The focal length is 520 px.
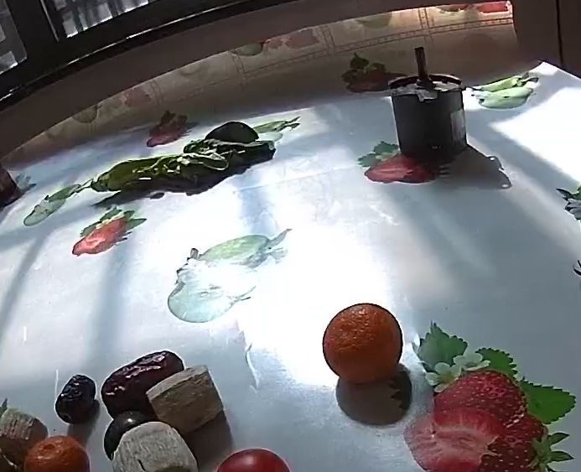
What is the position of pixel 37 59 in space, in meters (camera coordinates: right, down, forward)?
(-0.753, -0.592, 1.386)

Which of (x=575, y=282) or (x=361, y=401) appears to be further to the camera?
(x=575, y=282)

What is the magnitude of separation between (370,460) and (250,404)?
0.219 ft

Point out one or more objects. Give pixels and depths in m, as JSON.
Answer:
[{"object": "orange", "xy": [362, 342], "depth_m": 0.208}]

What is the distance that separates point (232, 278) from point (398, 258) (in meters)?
0.103

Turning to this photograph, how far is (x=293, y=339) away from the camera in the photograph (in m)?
0.259

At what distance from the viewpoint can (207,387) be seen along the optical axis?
8.52 inches

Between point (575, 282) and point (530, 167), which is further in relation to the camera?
point (530, 167)

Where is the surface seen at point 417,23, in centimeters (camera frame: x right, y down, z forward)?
(15.1, -28.0, 60.7)

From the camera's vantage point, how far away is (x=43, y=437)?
23.4 cm

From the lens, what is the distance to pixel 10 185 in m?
0.710

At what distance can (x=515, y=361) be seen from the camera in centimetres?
20.9

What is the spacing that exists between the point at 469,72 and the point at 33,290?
547 mm

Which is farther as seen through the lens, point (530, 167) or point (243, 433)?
point (530, 167)

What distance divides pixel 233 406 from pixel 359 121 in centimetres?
36.4

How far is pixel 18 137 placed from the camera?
4.437 feet

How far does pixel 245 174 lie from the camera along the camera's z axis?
0.465 metres

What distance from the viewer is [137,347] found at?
289 mm
